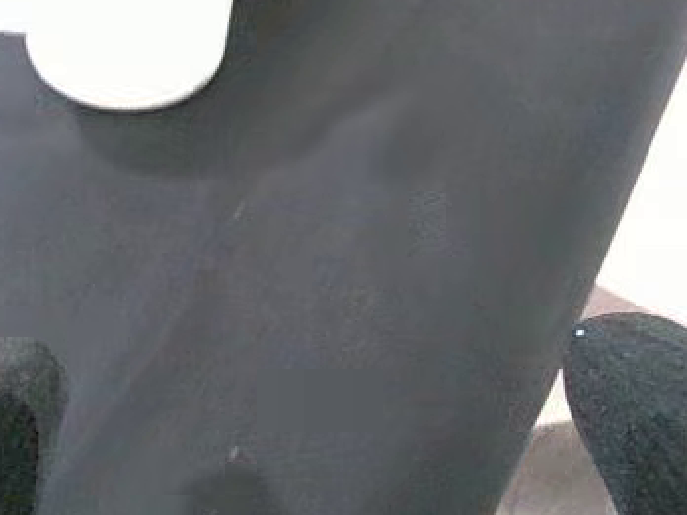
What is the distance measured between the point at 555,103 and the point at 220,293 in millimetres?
123

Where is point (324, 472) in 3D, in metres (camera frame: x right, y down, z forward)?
(-0.004, 0.046, 0.169)

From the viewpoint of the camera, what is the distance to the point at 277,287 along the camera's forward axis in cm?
19.3

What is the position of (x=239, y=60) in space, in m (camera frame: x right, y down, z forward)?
(-0.030, -0.058, 0.232)

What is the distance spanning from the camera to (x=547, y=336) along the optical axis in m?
0.20

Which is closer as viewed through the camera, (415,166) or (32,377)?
(32,377)

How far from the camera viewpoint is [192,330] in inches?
7.14

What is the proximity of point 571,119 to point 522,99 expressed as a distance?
16mm

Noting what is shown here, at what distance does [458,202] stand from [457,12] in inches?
3.16

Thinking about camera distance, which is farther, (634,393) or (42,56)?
(42,56)

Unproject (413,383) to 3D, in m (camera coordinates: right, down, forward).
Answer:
(0.016, 0.029, 0.186)

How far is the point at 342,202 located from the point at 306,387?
5.5cm

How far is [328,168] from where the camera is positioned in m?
0.22

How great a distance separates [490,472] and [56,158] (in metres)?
0.13

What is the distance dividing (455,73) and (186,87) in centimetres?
8.2

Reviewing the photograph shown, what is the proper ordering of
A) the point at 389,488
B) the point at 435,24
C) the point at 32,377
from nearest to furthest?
the point at 32,377 → the point at 389,488 → the point at 435,24

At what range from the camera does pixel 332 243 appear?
0.20m

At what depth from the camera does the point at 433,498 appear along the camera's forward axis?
0.17 metres

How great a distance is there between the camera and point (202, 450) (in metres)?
0.17

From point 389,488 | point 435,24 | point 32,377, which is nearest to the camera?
point 32,377

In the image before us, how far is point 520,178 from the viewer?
229 millimetres

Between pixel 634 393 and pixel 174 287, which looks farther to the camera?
pixel 174 287

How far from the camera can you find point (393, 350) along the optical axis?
0.622ft
